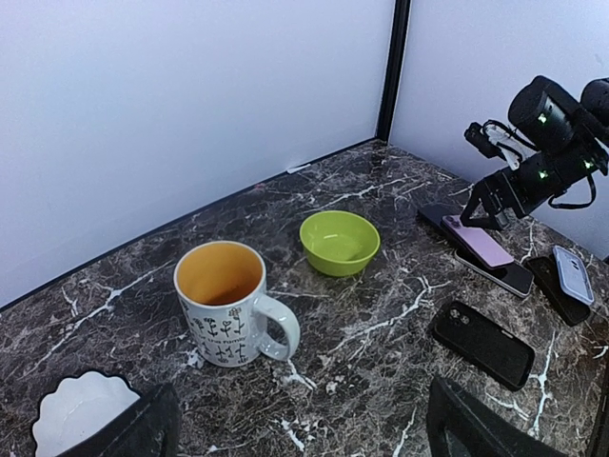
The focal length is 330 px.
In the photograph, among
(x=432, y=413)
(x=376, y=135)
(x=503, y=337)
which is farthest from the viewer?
(x=376, y=135)

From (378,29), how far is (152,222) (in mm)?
685

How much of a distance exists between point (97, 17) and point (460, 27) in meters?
0.755

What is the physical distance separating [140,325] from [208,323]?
0.158m

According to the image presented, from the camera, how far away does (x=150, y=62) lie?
0.400 m

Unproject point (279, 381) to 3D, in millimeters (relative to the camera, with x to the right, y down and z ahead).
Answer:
(-19, 166, 334)

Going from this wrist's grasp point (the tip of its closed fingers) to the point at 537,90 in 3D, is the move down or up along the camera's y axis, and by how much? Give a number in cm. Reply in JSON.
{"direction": "up", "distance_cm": 19.8}

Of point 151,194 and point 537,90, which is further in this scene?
point 151,194

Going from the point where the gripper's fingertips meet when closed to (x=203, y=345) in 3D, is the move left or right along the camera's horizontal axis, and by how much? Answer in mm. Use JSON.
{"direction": "left", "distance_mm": 99}

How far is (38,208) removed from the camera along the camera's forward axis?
372mm

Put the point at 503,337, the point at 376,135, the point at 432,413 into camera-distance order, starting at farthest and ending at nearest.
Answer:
the point at 376,135 → the point at 503,337 → the point at 432,413

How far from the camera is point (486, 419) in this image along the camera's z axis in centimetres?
6.2

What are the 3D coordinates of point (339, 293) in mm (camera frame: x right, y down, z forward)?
(58, 86, 437)

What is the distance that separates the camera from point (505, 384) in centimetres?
31.7

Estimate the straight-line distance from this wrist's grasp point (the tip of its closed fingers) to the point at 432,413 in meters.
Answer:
0.042

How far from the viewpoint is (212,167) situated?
1.895 feet

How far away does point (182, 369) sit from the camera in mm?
335

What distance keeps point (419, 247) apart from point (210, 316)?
0.376m

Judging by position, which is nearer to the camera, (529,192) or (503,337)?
(529,192)

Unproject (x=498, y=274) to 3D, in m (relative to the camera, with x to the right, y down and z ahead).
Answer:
(0.330, 0.073, 0.462)

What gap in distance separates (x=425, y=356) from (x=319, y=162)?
1.628 feet

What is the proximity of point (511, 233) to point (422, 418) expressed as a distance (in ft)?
1.456

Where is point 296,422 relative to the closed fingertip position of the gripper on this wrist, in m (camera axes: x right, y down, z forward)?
(-0.003, 0.143, 0.204)

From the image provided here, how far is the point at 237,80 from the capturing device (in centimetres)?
52.0

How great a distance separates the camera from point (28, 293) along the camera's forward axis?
0.398 meters

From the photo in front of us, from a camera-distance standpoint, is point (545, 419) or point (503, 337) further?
point (503, 337)

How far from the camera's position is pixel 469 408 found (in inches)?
2.69
